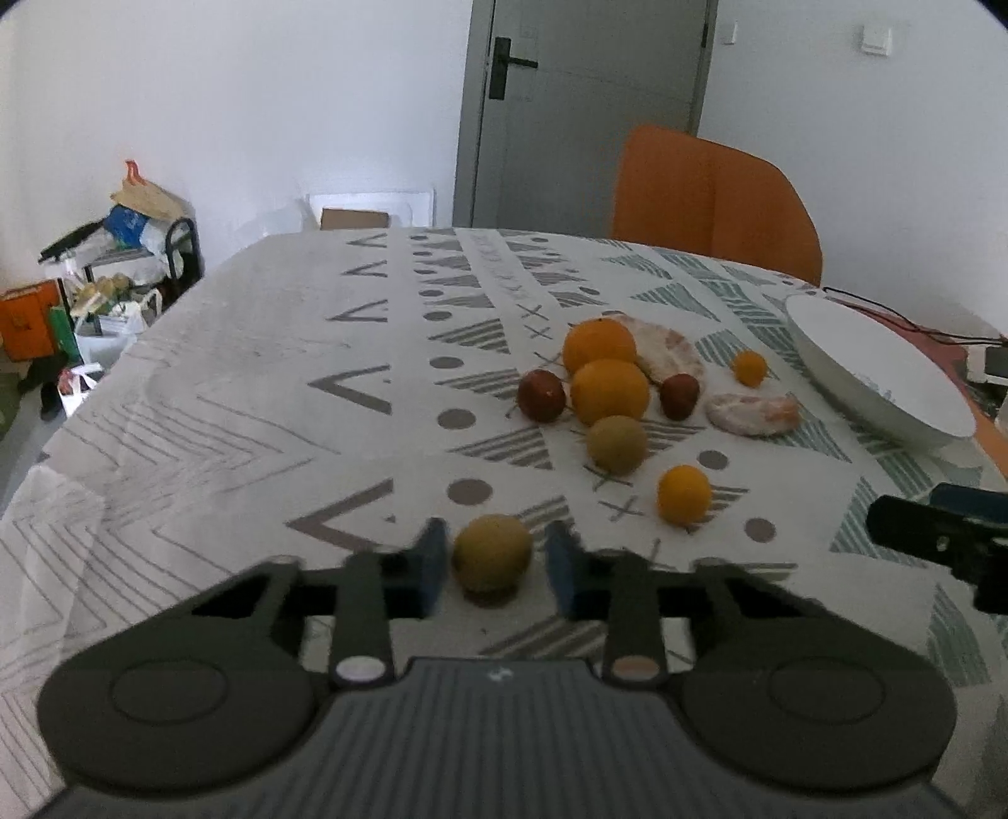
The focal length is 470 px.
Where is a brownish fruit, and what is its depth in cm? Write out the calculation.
Position in the image: (540, 390)
Opposite edges: (541, 369), (541, 422)
Apparent size = 422 - 369 = 53 px
Actual size ≈ 2.6 cm
Depth = focal length × actual size / apparent size = 470 × 2.6 / 53 = 23.1 cm
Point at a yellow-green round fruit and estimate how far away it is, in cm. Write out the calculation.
Position in the image: (617, 439)
Opposite edges: (587, 445), (646, 445)
Apparent size = 646 - 587 = 59 px
Actual size ≈ 2.7 cm
Depth = focal length × actual size / apparent size = 470 × 2.7 / 59 = 21.5 cm
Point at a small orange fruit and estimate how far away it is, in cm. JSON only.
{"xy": [593, 339], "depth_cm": 25.0}
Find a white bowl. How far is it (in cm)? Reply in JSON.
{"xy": [869, 368], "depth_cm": 33.6}
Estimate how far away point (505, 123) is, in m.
1.398
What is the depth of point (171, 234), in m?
1.253
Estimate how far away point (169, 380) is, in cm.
22.5
